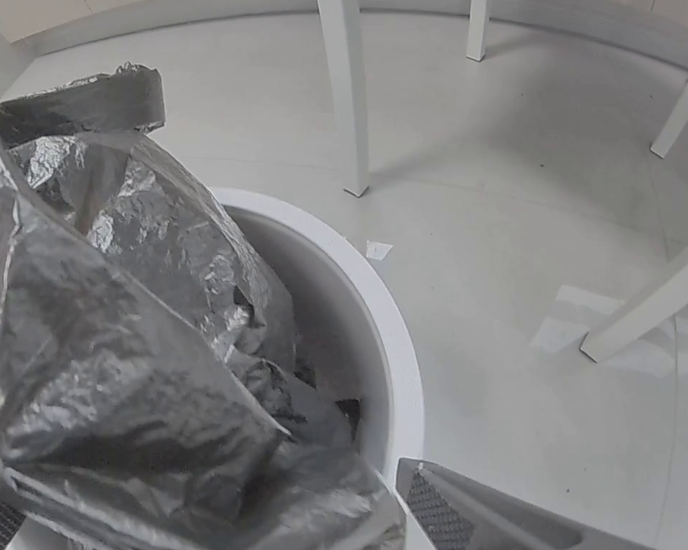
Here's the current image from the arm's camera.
Q1. Which one is deeper in the image, the surface at (527, 260) or the surface at (289, 69)?
A1. the surface at (289, 69)

Q2. what depth is the surface at (51, 536) at
A rough figure will do. Say it as you would aloud.
A2. one hundred twenty-seven millimetres

Q3. From the camera's point of view, is the surface at (136, 31) or the surface at (308, 241) farther away?
A3. the surface at (136, 31)

Q4. Depth to the surface at (464, 87), please. A rough figure will do. Say it as you would aloud.
A4. five hundred eighty-five millimetres

Q5. Distance of the surface at (352, 167) from the lens? A rough figure will do. Say it as you would aloud.
A5. four hundred forty-eight millimetres

Q6. Estimate, in the real 3D scene, the distance from the surface at (289, 69) to the surface at (464, 87). A rough figure will do. Say it as you would aloud.
A6. three hundred five millimetres

